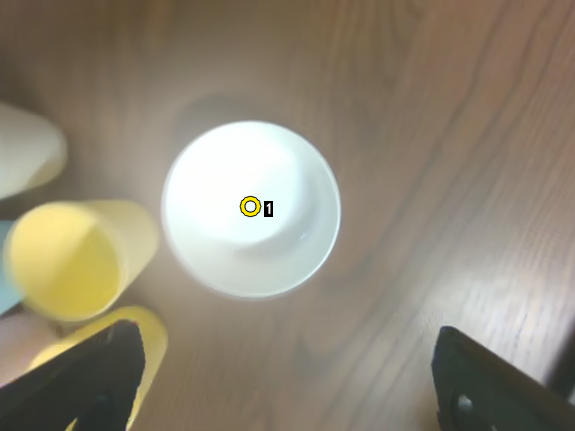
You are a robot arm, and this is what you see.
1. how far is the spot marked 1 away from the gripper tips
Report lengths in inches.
Around 8.2 inches.
